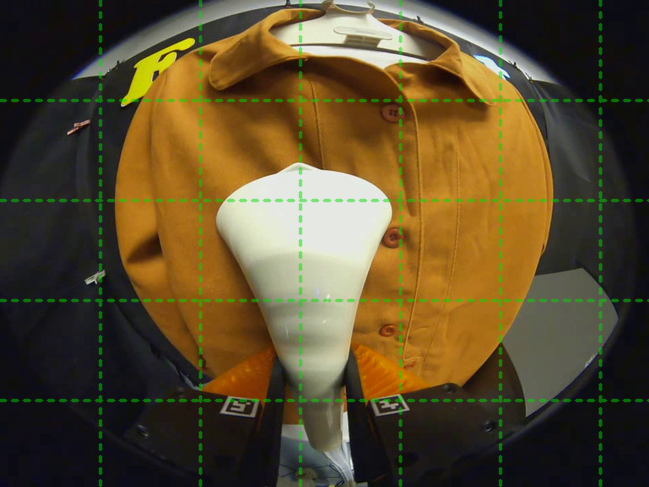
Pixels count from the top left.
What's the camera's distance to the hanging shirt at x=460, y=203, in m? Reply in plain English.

The hanging shirt at x=460, y=203 appears at a camera distance of 0.134 meters.

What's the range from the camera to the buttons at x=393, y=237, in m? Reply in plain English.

The z-distance from the camera to the buttons at x=393, y=237 is 0.140 meters.

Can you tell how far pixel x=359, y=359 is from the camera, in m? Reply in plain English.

Pixel x=359, y=359 sits 0.114 meters from the camera.

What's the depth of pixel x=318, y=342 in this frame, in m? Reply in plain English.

The camera is separated from pixel x=318, y=342 by 0.103 meters.

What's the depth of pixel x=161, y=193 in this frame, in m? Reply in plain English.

Relative to the camera, pixel x=161, y=193 sits at a depth of 0.124 meters.

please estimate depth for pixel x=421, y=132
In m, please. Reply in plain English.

The scene depth at pixel x=421, y=132 is 0.115 meters.

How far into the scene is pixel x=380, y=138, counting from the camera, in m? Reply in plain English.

Pixel x=380, y=138 lies at roughly 0.117 meters from the camera.

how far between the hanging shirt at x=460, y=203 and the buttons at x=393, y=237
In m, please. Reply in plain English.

The hanging shirt at x=460, y=203 and the buttons at x=393, y=237 are 0.060 meters apart.

